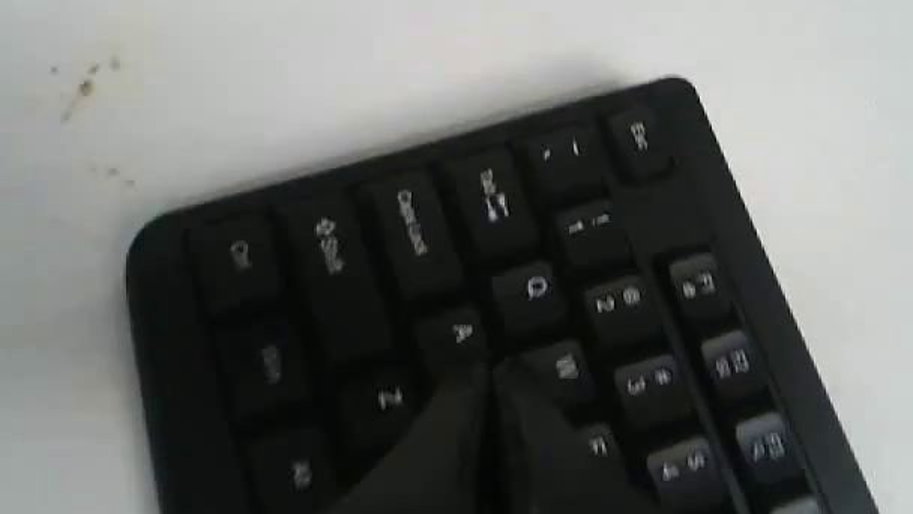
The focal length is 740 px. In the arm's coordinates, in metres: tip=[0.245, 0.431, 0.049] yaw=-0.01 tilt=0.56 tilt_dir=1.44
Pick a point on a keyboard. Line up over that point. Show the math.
Keyboard: pixel (575, 239)
Where the gripper would land: (462, 436)
Offset right in the picture ≈ 0.024 m
Offset up in the picture ≈ 0.044 m
Picture right, in the arm's axes = (cos(yaw), sin(yaw)) = (cos(-0.01), sin(-0.01)) = (1.000, -0.010)
Picture up, in the arm's axes = (-sin(yaw), cos(yaw)) = (0.010, 1.000)
Move = offset right · picture right + offset up · picture up = 0.024 · (1.000, -0.010) + 0.044 · (0.010, 1.000) = (0.024, 0.044) m
New position = tip + move = (0.245, 0.431) + (0.024, 0.044) = (0.269, 0.475) m
Distance to move = √(0.024² + 0.044²) = 0.050 m
Lined up before the move (within 0.02 m)? 0.050 ≥ 0.02, so no
